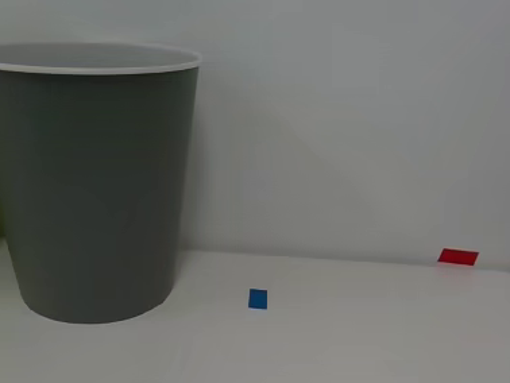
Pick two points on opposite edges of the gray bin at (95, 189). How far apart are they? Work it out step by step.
Actual size ≈ 28.4 cm
Edges: (70, 322), (76, 43)
Size in the image = √((76 − 70)² + (322 − 43)²) = 279 px
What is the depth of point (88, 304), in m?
0.484
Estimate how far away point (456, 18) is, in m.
0.489
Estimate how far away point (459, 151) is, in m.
0.546
